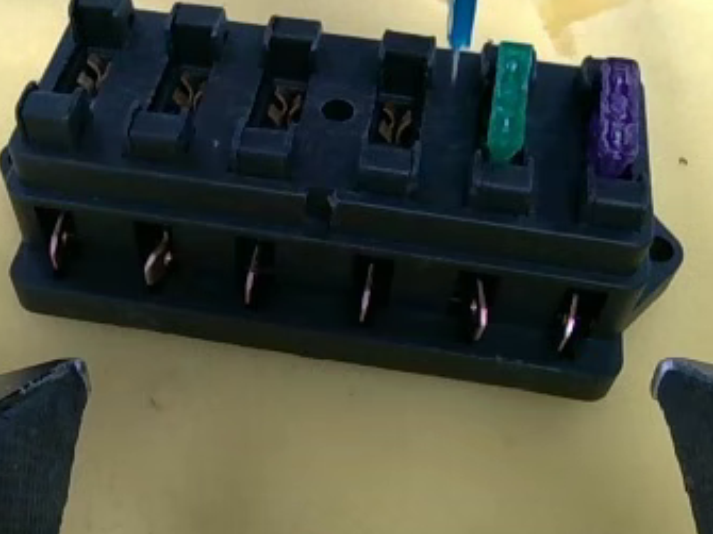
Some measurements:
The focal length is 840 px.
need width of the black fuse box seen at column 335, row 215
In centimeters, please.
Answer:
5.2 cm
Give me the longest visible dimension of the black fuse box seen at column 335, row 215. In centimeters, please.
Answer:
10.2 cm
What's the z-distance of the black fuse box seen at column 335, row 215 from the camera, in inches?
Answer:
4.6 in
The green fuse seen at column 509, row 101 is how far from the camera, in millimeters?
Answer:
117 mm
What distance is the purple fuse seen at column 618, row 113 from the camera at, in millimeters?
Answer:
118 mm
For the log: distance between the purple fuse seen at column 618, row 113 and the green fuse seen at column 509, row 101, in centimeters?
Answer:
1.6 cm
